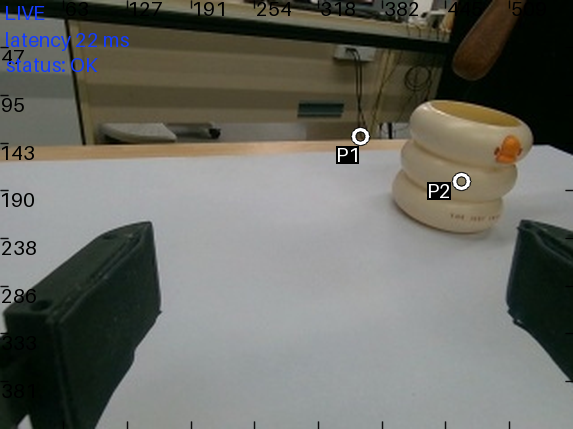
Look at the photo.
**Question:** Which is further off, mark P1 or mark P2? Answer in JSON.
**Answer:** {"answer": "mark P1"}

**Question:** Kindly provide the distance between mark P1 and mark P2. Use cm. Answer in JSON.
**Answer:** {"answer_cm": 148.9}

